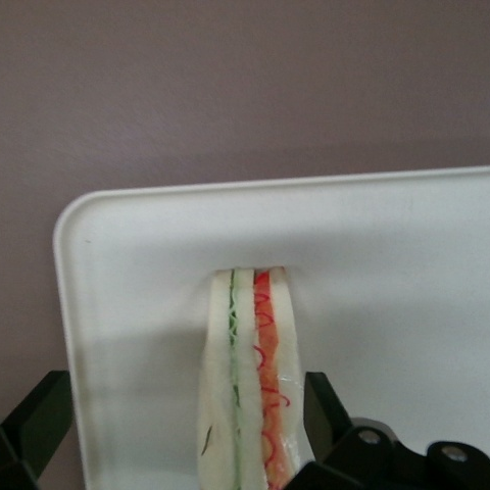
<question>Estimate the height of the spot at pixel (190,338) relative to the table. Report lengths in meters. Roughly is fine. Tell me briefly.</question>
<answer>It's 0.00 meters up.</answer>
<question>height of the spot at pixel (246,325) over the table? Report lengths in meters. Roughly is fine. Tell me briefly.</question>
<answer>Its height is 0.03 meters.</answer>
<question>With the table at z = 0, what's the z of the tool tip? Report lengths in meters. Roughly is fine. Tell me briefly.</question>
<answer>I'd estimate 0.11 meters.</answer>
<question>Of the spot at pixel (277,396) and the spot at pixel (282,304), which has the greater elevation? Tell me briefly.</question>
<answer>The spot at pixel (277,396) is higher.</answer>
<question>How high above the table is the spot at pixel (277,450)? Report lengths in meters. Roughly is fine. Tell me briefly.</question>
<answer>It's 0.08 meters up.</answer>
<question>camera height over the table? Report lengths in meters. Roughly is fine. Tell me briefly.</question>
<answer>The camera is at 0.26 meters.</answer>
